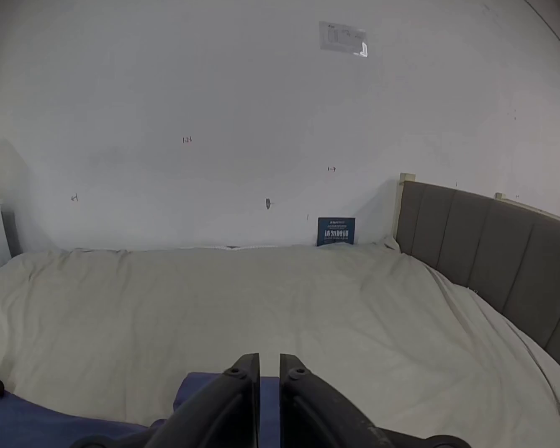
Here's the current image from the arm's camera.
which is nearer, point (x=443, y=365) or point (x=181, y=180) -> point (x=443, y=365)
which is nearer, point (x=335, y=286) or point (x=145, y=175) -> point (x=335, y=286)
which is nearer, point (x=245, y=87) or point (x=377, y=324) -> point (x=377, y=324)
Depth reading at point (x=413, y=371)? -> 31.4 centimeters
